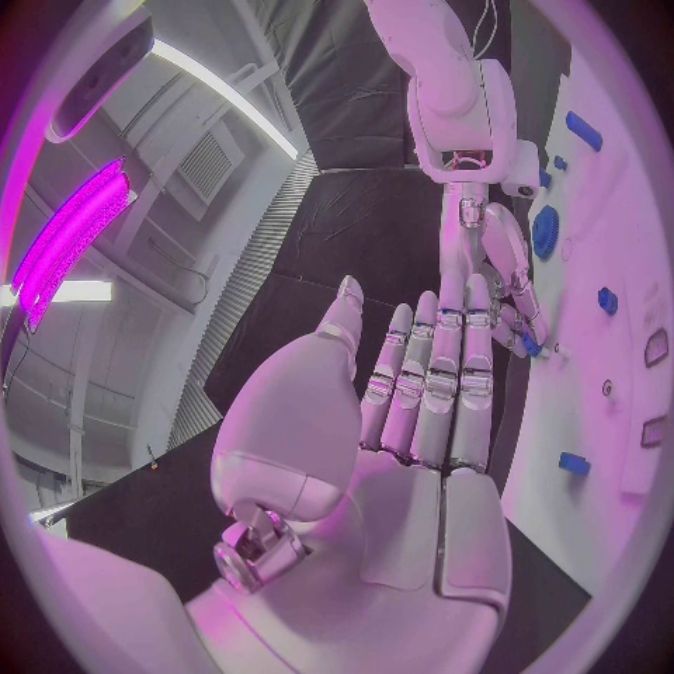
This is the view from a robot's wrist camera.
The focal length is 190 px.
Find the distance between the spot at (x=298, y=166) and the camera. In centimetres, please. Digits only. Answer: 167
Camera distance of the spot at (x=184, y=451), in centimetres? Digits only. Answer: 55
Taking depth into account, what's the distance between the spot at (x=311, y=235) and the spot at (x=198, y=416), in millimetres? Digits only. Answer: 1218
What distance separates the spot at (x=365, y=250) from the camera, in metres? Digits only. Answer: 0.90
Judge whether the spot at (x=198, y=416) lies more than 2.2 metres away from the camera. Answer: No
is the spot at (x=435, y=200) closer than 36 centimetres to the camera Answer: No
